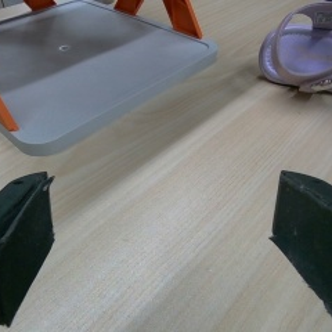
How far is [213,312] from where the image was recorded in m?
0.144

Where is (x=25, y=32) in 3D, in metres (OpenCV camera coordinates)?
(-0.170, -0.162, 0.348)

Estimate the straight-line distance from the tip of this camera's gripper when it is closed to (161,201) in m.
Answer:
0.078

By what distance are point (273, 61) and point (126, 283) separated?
0.234 m

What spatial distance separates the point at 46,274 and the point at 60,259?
0.010 meters

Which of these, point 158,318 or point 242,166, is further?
point 242,166

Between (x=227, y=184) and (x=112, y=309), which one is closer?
(x=112, y=309)

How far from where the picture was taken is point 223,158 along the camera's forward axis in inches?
8.77

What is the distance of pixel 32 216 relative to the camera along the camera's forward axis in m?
0.080

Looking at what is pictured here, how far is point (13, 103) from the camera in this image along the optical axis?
0.802 feet

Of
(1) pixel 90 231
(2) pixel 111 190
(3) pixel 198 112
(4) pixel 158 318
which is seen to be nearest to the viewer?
(4) pixel 158 318

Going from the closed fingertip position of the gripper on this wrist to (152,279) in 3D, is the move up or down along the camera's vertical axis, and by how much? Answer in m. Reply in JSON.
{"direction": "down", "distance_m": 0.050}

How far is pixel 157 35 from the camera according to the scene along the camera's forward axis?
13.93 inches

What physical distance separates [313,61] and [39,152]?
0.251 metres

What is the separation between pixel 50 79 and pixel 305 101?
9.31 inches

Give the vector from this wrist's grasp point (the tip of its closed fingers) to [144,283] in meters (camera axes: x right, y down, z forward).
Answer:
(-0.011, 0.052, 0.037)

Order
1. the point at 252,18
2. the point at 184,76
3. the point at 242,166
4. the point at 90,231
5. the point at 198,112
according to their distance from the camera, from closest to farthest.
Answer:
the point at 90,231 < the point at 242,166 < the point at 198,112 < the point at 184,76 < the point at 252,18

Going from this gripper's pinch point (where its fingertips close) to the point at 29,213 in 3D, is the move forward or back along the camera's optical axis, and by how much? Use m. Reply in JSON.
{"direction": "back", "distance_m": 0.036}

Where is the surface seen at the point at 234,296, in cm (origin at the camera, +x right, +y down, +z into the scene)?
(3.3, 6.4, 15.1)

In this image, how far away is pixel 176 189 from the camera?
199 mm

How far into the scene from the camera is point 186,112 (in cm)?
26.1

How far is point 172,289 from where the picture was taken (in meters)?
0.150

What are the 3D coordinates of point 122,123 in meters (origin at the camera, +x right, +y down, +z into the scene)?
(-0.036, -0.035, 0.246)

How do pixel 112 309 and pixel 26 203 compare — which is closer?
pixel 26 203

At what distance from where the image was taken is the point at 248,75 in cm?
31.6

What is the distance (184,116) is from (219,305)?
0.155 metres

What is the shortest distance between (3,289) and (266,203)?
16.3 cm
